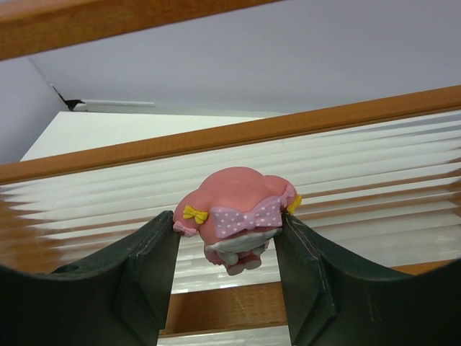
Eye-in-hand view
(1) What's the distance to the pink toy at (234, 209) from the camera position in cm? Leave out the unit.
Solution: 11.3
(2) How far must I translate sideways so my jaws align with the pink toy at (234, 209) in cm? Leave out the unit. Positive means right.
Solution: +0.5
